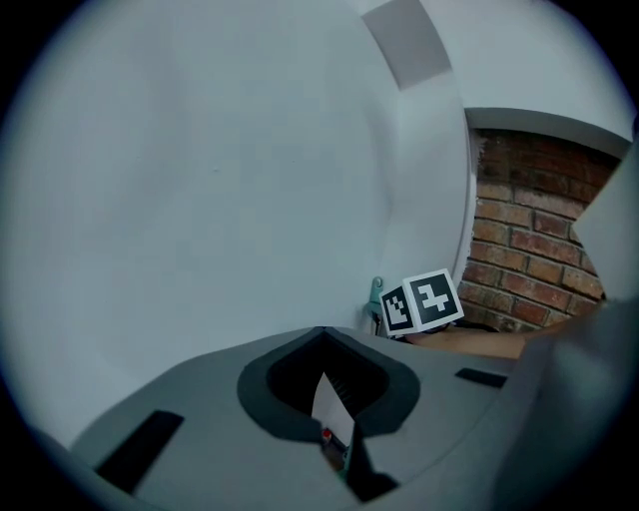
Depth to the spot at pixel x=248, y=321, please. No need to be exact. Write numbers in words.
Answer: One hundred sixty-six millimetres
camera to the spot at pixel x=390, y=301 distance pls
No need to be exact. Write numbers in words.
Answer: One hundred eighty-seven millimetres
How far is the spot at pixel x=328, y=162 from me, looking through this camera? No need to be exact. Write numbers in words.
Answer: One hundred eighty-three millimetres
